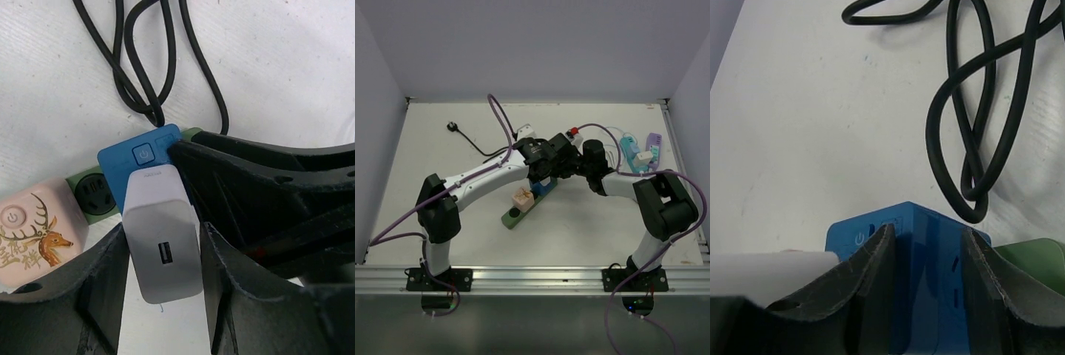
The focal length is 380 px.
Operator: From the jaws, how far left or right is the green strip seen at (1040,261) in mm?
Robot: right: 51
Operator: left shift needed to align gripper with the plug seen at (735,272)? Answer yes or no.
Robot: Yes.
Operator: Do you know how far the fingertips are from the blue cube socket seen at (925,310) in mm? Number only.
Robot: 28
